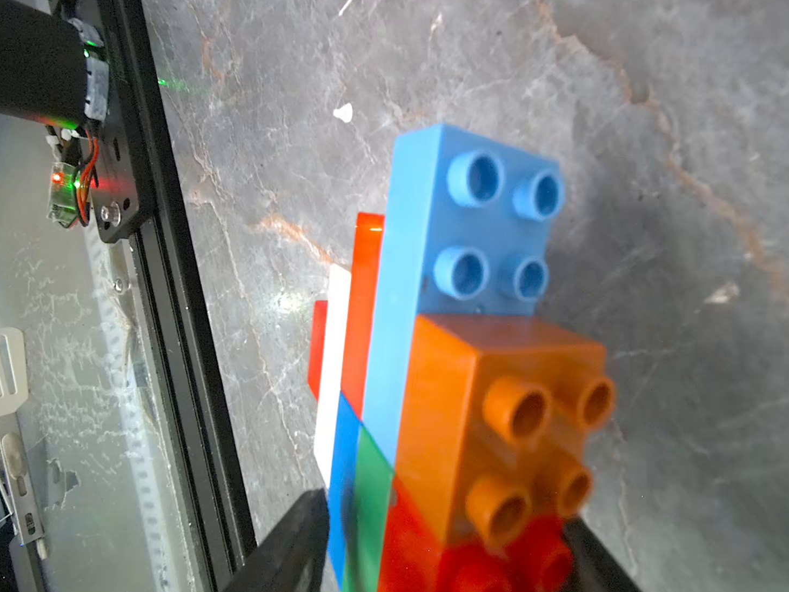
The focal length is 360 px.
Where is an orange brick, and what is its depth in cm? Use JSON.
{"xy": [468, 459], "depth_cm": 5.9}
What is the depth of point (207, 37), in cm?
20.0
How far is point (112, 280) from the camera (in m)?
0.276
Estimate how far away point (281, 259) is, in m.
0.183
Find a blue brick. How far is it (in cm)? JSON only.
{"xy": [476, 196], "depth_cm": 6.7}
